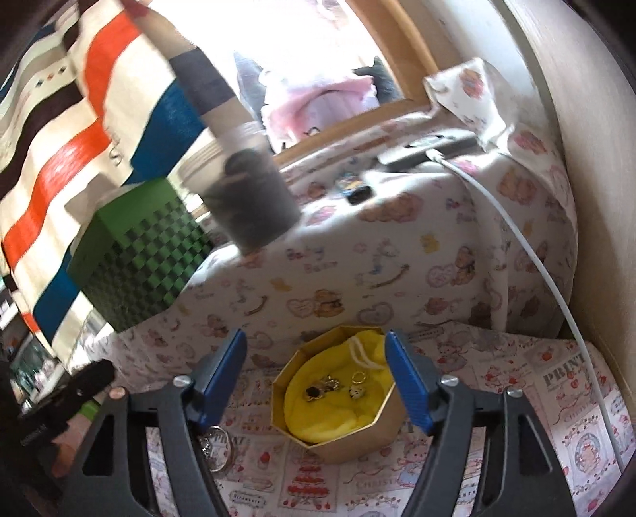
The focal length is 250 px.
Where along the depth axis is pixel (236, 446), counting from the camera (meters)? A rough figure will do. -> 0.20
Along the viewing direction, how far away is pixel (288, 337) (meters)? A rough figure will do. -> 0.25
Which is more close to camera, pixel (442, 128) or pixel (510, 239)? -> pixel (510, 239)
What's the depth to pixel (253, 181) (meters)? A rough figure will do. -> 0.20
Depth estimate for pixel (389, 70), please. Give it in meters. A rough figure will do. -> 0.24
